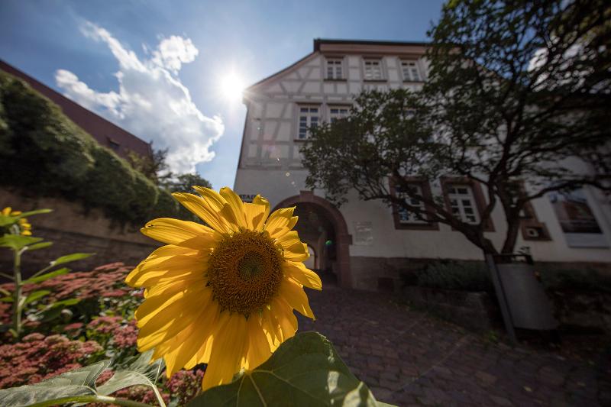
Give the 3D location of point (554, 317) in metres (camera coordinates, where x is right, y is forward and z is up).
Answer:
(5.39, 4.68, -2.46)

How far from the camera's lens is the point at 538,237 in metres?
9.36

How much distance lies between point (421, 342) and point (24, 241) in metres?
5.06

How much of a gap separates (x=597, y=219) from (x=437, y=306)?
36.8ft

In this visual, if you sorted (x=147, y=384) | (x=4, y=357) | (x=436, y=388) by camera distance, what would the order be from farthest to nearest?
(x=436, y=388)
(x=4, y=357)
(x=147, y=384)

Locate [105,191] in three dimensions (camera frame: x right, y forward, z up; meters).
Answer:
(-6.35, 6.88, 0.39)

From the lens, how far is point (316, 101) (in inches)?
451

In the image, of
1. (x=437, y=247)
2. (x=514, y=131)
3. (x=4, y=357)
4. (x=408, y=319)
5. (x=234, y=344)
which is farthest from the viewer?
(x=437, y=247)

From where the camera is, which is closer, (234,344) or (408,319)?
(234,344)

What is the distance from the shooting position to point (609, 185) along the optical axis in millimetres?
11992

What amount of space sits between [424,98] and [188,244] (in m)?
8.92

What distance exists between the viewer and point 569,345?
3941mm

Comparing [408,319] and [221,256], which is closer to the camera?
[221,256]

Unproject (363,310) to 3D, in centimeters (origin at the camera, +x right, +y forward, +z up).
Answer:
(145, 543, -268)

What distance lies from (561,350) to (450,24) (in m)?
7.40

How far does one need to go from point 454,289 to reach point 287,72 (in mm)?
12860

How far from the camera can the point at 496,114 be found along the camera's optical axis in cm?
643

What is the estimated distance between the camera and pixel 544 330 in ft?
12.7

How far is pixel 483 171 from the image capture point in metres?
7.76

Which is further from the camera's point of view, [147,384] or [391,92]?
[391,92]

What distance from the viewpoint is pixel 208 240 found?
3.05ft

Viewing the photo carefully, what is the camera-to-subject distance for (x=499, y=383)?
8.73ft

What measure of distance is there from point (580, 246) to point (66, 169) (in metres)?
18.8
